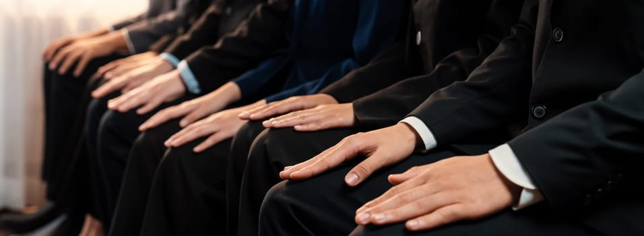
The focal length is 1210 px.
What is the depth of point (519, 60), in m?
1.592
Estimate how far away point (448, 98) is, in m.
1.557
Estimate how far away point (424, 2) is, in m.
1.793
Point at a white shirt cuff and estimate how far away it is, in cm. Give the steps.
Pixel: (516, 175)
Edge pixels: (497, 147), (533, 203)
Size in the image = sqrt((533 - 497)^2 + (203 - 147)^2) = 67 px
Actual size ≈ 7.5 cm
Depth = focal length * actual size / size in the image = 1210 * 7.5 / 67 = 135.4 cm
